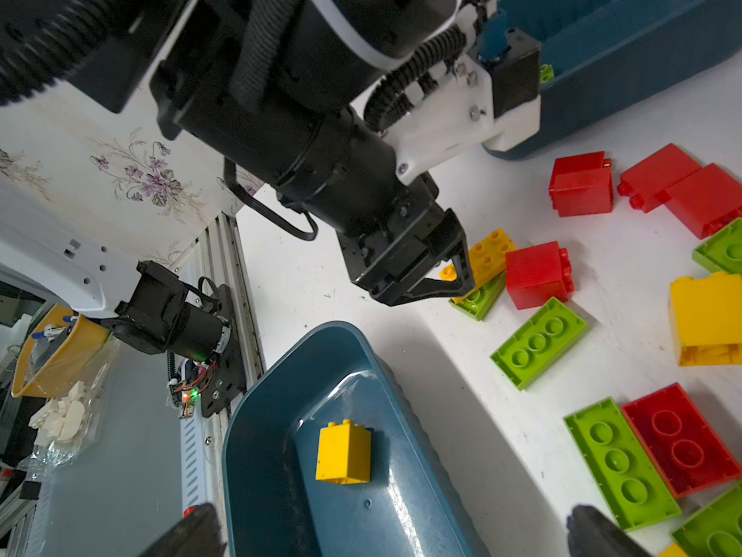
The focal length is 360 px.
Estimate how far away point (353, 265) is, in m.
0.218
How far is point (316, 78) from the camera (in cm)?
13.5
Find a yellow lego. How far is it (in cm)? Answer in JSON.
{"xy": [709, 306], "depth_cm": 19.9}
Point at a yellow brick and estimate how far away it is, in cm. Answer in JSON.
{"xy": [488, 252], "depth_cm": 30.2}
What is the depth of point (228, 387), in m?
0.449
